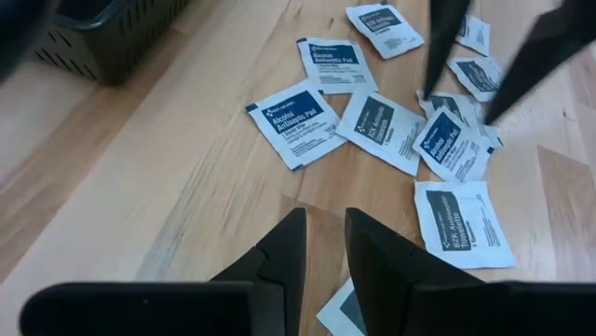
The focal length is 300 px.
Which vertical edge of the frame is not the closest one to the black bin at 102,33, left or right? Answer: right
Would turning the camera to the left make the black bin at 102,33 drift toward the edge of the frame? Answer: no
